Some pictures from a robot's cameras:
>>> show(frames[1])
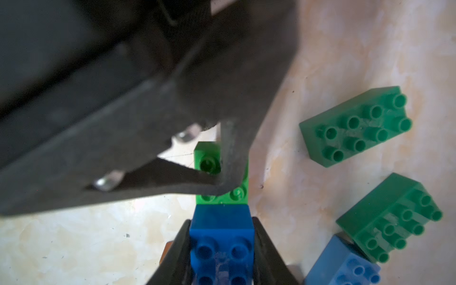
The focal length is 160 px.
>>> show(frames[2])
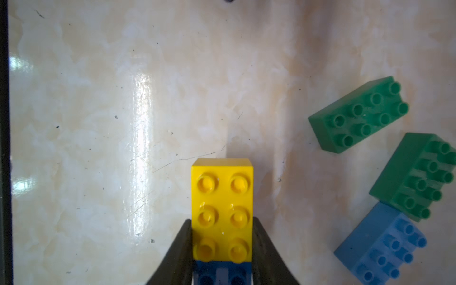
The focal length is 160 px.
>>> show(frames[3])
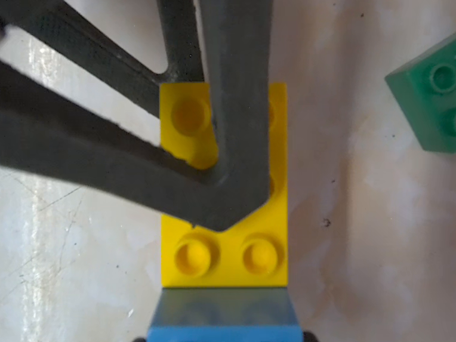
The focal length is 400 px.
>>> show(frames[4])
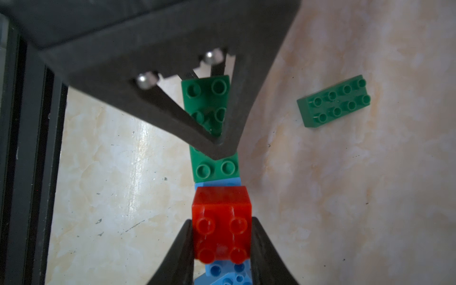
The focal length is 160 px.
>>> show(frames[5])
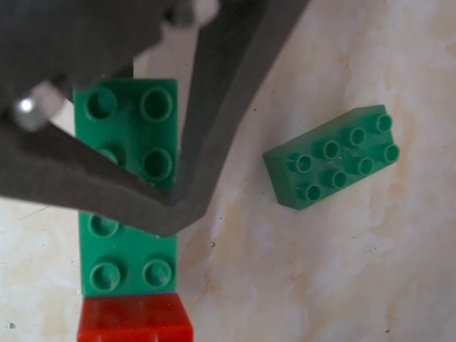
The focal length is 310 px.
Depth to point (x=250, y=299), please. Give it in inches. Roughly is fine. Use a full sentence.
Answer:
The depth of point (x=250, y=299) is 8 inches.
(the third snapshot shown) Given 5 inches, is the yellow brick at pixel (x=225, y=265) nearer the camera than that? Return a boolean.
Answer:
True
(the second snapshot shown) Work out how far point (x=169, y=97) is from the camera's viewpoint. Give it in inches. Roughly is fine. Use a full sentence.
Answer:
In camera coordinates, point (x=169, y=97) has a depth of 5 inches.
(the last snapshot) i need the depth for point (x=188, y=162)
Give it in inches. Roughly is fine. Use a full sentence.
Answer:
Along the camera's viewing axis, point (x=188, y=162) is 3 inches out.
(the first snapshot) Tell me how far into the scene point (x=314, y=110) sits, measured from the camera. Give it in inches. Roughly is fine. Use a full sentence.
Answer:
In camera coordinates, point (x=314, y=110) has a depth of 5 inches.
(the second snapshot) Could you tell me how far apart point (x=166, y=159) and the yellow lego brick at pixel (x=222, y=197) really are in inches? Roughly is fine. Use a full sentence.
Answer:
The distance separating point (x=166, y=159) and the yellow lego brick at pixel (x=222, y=197) is roughly 3 inches.
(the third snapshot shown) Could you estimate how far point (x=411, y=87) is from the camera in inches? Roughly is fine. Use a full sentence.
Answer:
The z-distance from the camera to point (x=411, y=87) is 5 inches.
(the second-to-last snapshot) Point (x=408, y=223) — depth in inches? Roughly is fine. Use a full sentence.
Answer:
The picture puts point (x=408, y=223) at a depth of 8 inches.
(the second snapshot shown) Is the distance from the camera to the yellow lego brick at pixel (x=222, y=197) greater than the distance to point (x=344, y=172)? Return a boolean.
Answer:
False
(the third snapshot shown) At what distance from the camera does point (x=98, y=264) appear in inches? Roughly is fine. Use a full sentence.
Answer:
From the lens, point (x=98, y=264) is about 6 inches away.
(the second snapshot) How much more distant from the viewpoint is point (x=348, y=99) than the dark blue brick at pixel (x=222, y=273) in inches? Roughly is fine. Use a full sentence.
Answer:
The depth offset of point (x=348, y=99) relative to the dark blue brick at pixel (x=222, y=273) is 2 inches.
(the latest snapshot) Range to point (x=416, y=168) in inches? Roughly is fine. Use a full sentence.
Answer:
The camera is separated from point (x=416, y=168) by 9 inches.
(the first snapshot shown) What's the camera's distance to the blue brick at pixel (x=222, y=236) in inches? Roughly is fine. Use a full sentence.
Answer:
The scene depth at the blue brick at pixel (x=222, y=236) is 3 inches.
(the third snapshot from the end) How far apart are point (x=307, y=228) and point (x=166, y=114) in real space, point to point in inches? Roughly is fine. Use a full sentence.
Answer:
The Euclidean distance from point (x=307, y=228) to point (x=166, y=114) measures 3 inches.
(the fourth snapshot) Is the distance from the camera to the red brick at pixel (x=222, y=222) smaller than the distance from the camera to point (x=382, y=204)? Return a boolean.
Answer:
True
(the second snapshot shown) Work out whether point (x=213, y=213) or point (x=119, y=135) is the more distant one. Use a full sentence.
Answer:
Of point (x=213, y=213) and point (x=119, y=135), the one with the larger depth is point (x=119, y=135).
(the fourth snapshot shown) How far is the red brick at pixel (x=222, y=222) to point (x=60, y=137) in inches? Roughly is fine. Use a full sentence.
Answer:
The straight-line distance between the red brick at pixel (x=222, y=222) and point (x=60, y=137) is 8 inches.
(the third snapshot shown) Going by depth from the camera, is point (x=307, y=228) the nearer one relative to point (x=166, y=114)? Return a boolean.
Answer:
False
